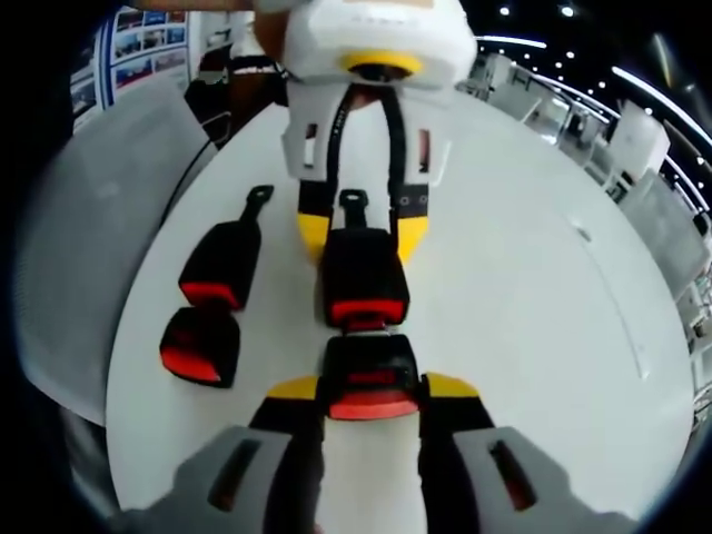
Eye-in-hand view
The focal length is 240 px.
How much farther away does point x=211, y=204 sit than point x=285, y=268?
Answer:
Depth difference is 4.6 cm.
